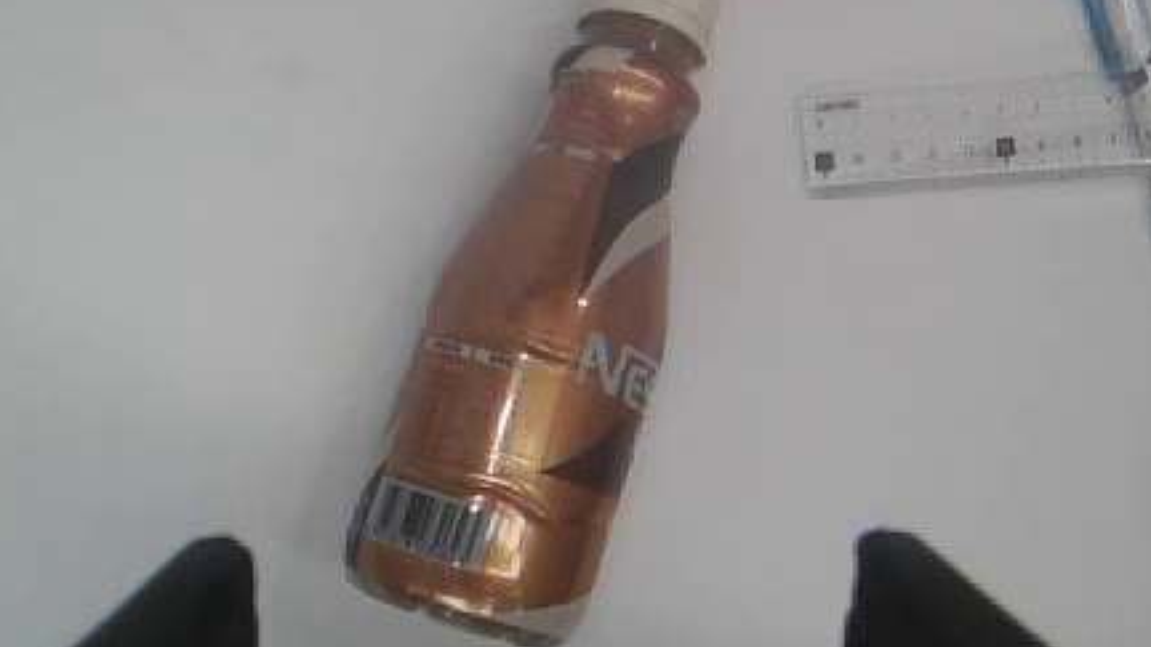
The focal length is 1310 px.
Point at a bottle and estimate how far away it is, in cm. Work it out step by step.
Location: (488, 501)
Endpoints: (455, 253), (664, 326)
Apparent size = √((664 - 455)² + (326 - 253)²) = 221 px
Actual size ≈ 5.1 cm
Distance from the camera = focal length · actual size / apparent size = 1310 · 5.1 / 221 = 30.2 cm
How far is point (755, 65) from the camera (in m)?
0.359
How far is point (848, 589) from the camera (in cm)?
34.6
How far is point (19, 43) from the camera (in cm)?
33.3
